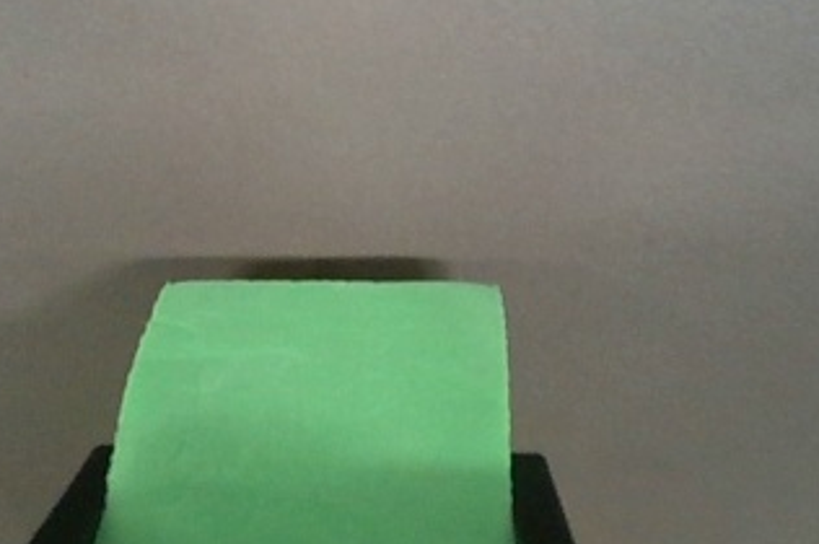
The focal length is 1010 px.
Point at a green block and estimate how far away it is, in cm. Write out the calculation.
Location: (307, 534)
Edges: (104, 521), (509, 521)
Size in the image = 509 − 104 = 405 px
Real size ≈ 5.1 cm
Depth = focal length × real size ÷ size in the image = 1010 × 5.1 ÷ 405 = 12.7 cm
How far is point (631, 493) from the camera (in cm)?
21.0
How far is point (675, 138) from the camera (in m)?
0.188
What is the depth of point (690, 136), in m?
0.188
